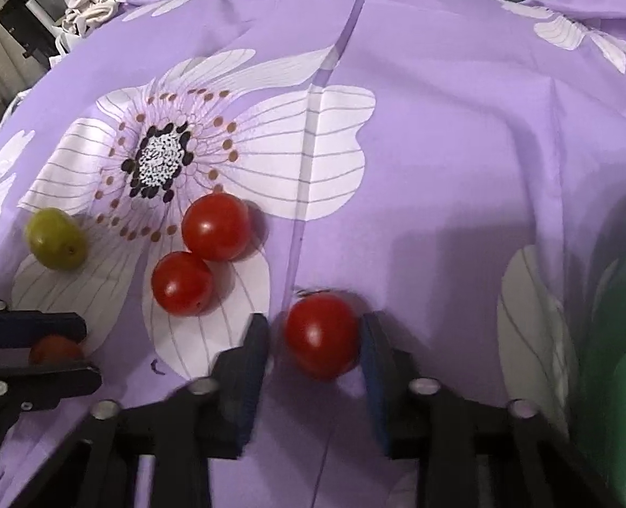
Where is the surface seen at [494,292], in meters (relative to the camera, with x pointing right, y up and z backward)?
(0.061, -0.013, -0.099)

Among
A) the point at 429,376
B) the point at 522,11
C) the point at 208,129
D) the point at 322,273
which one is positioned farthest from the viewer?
the point at 522,11

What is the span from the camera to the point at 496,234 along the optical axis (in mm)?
109

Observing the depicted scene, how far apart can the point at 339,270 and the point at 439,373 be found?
0.187 ft

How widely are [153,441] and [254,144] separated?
5.47 inches

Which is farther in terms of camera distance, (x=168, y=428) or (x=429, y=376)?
(x=429, y=376)

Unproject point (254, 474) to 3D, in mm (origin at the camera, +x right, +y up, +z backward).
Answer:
(-22, -82, -102)

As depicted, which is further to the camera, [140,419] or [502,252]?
[502,252]

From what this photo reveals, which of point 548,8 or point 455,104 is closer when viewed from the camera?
point 455,104

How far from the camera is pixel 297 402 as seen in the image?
0.376ft

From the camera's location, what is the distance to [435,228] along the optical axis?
12.1 cm

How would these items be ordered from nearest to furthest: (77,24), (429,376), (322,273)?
(429,376) < (322,273) < (77,24)

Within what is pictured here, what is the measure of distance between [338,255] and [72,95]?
0.356 metres

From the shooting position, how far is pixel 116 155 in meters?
0.178

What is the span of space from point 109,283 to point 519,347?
0.188 meters

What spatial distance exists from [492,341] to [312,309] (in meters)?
0.061

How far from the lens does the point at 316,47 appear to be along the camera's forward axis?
211 millimetres

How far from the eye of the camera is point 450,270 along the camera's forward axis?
0.366 ft

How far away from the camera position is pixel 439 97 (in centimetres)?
14.9

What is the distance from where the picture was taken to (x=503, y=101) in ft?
0.554

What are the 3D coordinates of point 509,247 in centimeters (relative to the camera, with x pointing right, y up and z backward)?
(7.0, 0.2, -10.4)

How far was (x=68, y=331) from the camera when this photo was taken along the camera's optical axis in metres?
0.127

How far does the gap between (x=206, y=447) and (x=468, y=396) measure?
7.6 centimetres
